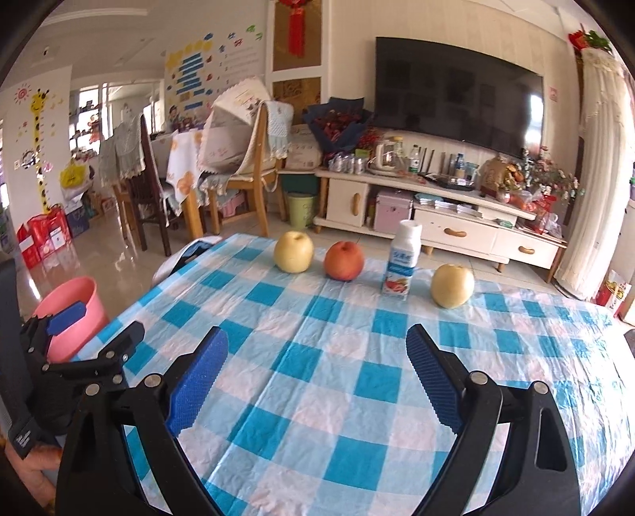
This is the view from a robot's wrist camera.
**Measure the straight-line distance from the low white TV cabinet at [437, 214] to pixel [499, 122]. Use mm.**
833 mm

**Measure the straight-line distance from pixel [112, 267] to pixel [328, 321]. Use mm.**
1809 mm

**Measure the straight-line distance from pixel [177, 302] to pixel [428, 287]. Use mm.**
479 mm

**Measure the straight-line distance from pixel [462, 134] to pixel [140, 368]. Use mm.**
1832 mm

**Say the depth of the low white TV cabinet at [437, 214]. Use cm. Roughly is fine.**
131 cm

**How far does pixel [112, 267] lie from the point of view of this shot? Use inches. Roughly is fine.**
52 in

